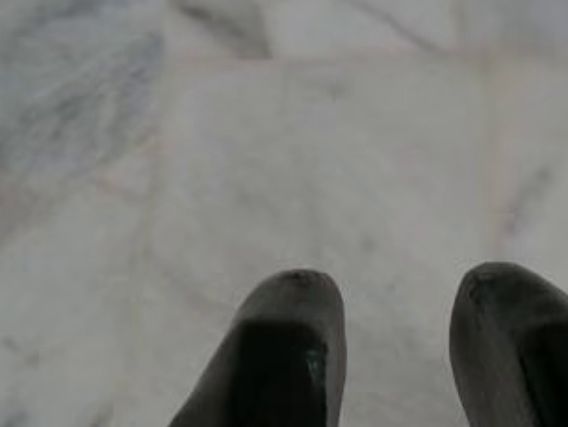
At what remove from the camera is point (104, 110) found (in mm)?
776

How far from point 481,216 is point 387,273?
0.114 metres

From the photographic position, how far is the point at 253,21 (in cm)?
81.1

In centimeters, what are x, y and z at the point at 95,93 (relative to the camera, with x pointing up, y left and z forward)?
(12.0, 18.9, 78.4)

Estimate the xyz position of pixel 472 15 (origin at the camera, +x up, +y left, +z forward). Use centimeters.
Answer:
(21.5, -20.7, 81.6)

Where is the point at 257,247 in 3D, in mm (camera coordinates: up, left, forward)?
(-34, 25, 727)

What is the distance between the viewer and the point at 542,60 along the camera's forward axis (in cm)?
80.2

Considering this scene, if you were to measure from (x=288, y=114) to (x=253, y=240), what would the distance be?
13.8 cm

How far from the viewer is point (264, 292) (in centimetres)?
11.1

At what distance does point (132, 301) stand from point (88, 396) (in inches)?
3.70

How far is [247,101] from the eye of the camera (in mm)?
776

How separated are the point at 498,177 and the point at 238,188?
10.33 inches

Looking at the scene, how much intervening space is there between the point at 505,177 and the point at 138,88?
385 millimetres

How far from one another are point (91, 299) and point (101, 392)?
0.284 ft

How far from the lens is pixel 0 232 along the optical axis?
735 mm

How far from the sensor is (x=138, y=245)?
28.68 inches

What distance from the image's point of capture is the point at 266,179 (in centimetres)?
74.7

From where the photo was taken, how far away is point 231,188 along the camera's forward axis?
0.744 m
